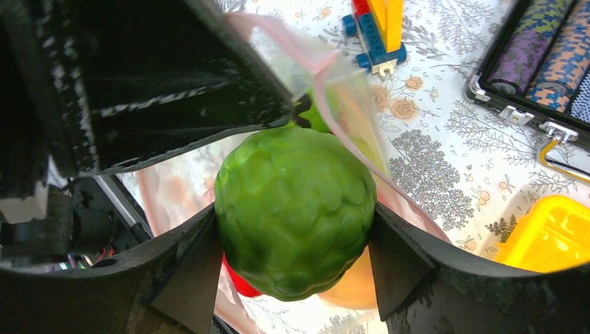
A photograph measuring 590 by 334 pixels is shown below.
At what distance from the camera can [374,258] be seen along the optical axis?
132 millimetres

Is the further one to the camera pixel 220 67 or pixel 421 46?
pixel 421 46

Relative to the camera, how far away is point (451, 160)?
1.195ft

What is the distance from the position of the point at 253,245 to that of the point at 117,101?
0.203ft

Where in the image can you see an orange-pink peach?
(351, 289)

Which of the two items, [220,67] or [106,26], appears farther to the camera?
[220,67]

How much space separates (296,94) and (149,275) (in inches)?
3.45

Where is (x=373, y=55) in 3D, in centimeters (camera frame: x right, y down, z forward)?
(9.3, -14.0, 36.6)

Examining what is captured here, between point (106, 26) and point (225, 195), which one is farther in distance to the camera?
point (225, 195)

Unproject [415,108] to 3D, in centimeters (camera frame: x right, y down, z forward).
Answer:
(15.1, -7.9, 38.6)

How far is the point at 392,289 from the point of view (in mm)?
108

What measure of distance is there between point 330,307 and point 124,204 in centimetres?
32.5

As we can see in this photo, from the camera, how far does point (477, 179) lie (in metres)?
0.354

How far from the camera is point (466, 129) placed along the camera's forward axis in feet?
1.208

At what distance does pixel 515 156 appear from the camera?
1.151 feet

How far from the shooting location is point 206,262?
0.115 meters

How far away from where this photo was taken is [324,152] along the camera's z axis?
0.382ft

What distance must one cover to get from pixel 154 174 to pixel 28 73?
0.409 meters

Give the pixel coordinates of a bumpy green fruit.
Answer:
(292, 174)
